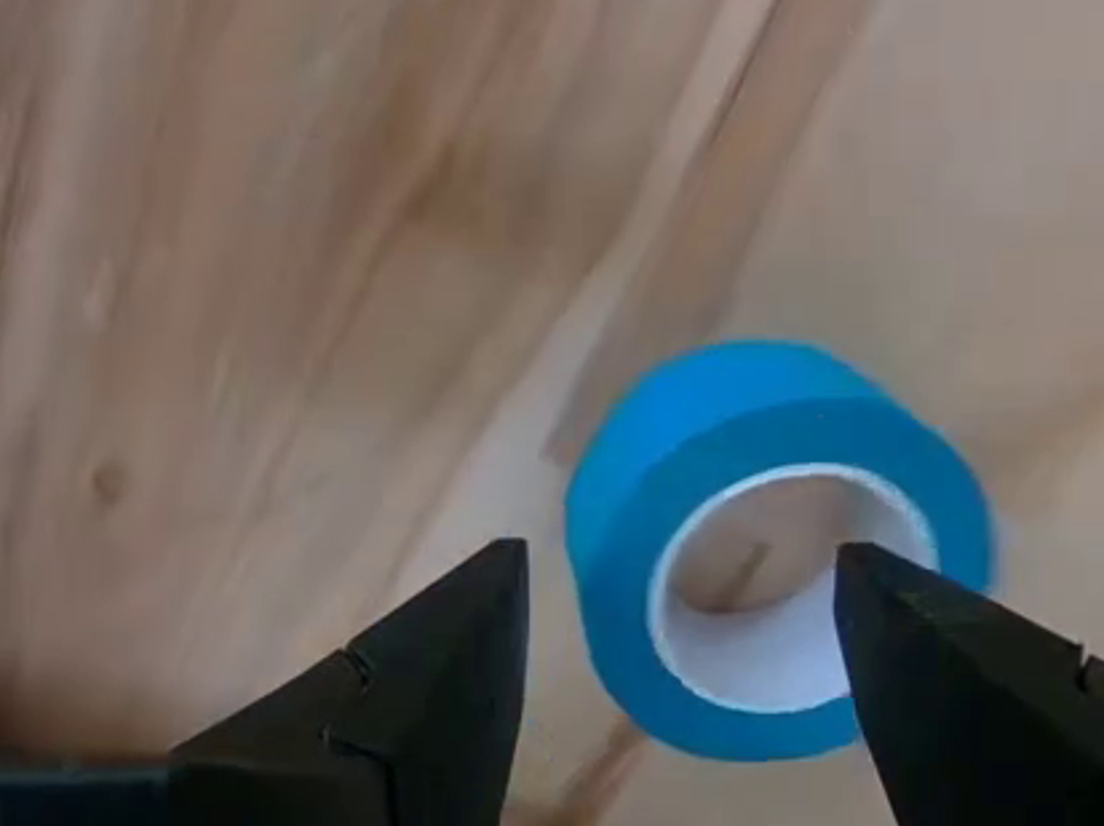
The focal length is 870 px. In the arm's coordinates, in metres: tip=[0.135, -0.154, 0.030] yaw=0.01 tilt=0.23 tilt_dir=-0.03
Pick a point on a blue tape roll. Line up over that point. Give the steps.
Blue tape roll: at (779, 586)
Going straight down, the gripper lands at: (658, 550)
Error right in the image ≈ 0.032 m
Error up in the image ≈ -0.024 m
Image right, in the arm's axes = (cos(yaw), sin(yaw)) = (cos(0.01), sin(0.01)) = (1.000, 0.010)
Image up, in the arm's axes = (-sin(yaw), cos(yaw)) = (-0.010, 1.000)
Move = error right * image right + error up * image up = 0.032 * (1.000, 0.010) + (-0.024) * (-0.010, 1.000) = (0.032, -0.024) m
Goal = tip + move = (0.135, -0.154) + (0.032, -0.024) = (0.167, -0.178) m
Distance to move = sqrt(0.032^2 + (-0.024)^2) = 0.040 m
Lined up already (within 0.02 m)? 0.040 >= 0.02, so no
